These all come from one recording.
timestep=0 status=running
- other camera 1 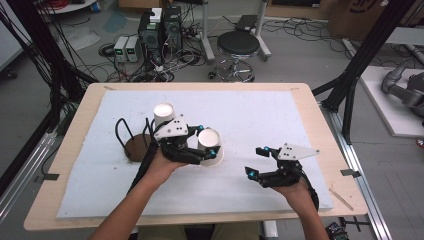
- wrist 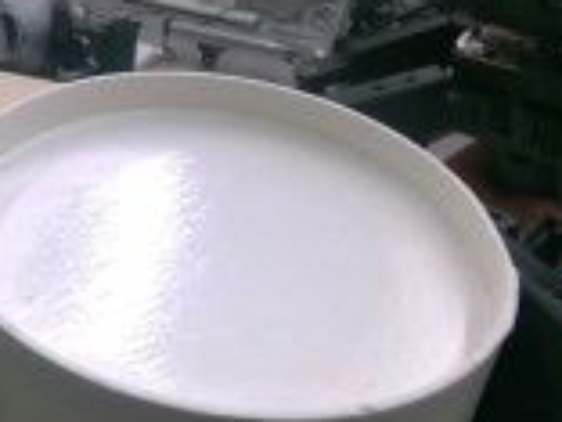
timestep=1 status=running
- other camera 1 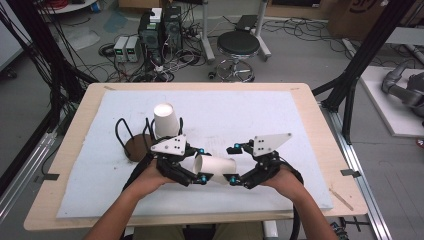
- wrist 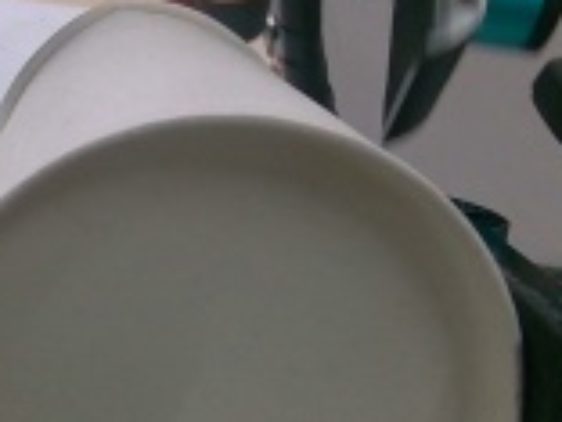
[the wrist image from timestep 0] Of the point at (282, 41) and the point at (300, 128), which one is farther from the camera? point at (282, 41)
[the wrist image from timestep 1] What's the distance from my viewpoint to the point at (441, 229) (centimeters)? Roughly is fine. 8
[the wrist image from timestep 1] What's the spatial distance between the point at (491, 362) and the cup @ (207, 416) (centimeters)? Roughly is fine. 3
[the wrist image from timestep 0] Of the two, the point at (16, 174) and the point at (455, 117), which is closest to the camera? point at (16, 174)
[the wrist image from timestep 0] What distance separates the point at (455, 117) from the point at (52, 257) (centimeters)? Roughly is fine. 20
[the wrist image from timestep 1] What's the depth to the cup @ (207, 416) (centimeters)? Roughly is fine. 8
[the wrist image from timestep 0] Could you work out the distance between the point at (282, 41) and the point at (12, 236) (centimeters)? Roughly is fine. 255
